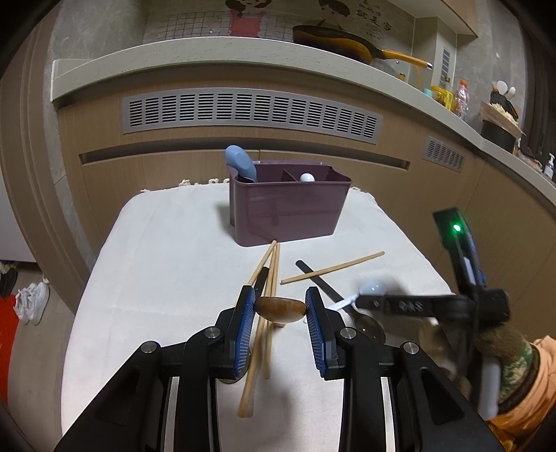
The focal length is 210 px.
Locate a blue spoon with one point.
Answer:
(240, 167)

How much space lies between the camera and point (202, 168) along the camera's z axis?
0.424m

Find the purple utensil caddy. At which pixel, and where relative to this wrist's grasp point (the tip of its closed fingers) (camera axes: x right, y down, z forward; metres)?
(288,204), offset (0.014, -0.077, 0.169)

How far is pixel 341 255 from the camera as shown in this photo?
33.5 centimetres

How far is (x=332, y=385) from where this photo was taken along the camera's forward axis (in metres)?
0.172

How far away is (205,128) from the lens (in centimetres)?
37.1

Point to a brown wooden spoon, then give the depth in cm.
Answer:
(280, 308), 11.0 cm

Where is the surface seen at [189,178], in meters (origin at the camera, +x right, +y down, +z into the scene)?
(-0.196, -0.124, 0.428)

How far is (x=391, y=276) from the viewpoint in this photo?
0.310 m

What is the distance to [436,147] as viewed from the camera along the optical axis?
0.501 meters

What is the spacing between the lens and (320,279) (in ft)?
0.949

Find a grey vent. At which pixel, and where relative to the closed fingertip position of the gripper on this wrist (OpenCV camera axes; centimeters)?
(251, 112), offset (-5.4, -27.8, 24.1)

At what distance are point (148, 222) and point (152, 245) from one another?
68mm

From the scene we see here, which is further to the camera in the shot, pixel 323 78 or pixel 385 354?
pixel 323 78

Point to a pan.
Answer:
(333,41)

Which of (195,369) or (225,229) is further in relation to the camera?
(225,229)

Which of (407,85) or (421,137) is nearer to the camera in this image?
(407,85)

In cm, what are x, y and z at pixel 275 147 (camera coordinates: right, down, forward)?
(-0.7, -19.2, 44.3)

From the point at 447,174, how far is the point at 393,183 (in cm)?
28.2

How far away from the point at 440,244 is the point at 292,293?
975 millimetres

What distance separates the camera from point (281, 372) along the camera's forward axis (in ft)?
0.593

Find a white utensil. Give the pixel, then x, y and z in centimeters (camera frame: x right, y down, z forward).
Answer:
[308, 178], at (4.2, -8.0, 29.4)

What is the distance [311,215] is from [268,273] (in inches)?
4.49
